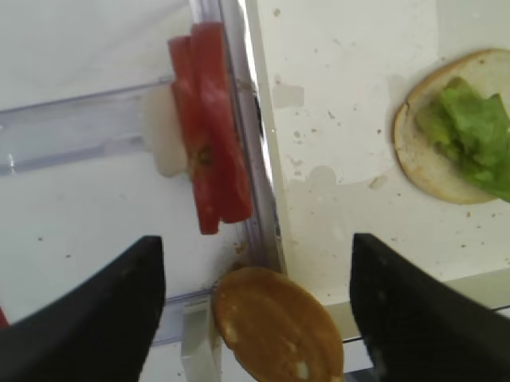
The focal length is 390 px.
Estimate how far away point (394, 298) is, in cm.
8.9
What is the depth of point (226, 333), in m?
0.24
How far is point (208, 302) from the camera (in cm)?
24.5
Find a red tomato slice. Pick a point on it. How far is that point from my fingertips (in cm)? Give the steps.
Where the fingertips would meet: at (259, 261), depth ≈ 12.1 cm
Red tomato slice: at (234, 206), depth ≈ 17.1 cm
Forward = object depth - fingertip depth = 17.1 - 12.1 = 5.0 cm
Right of the fingertips ≈ -1.0 cm
Down from the fingertips ≈ -1.3 cm
Straight-line distance = √(forward² + right² + down²) = √(5.0² + (-1.0)² + (-1.3)²) = 5.3 cm
